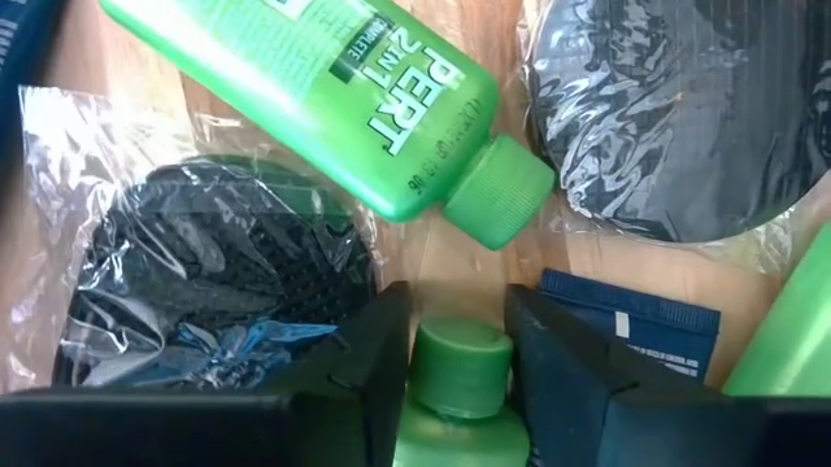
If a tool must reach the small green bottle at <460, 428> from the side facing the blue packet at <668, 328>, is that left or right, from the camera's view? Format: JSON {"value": "right"}
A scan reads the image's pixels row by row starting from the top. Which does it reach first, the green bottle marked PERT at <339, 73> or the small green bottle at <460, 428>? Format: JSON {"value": "the green bottle marked PERT"}
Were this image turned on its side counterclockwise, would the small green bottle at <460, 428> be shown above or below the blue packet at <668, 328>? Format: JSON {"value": "below"}
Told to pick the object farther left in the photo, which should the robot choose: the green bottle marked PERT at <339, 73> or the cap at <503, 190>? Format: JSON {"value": "the green bottle marked PERT"}
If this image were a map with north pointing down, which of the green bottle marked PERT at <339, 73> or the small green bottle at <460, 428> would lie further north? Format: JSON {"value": "the small green bottle"}
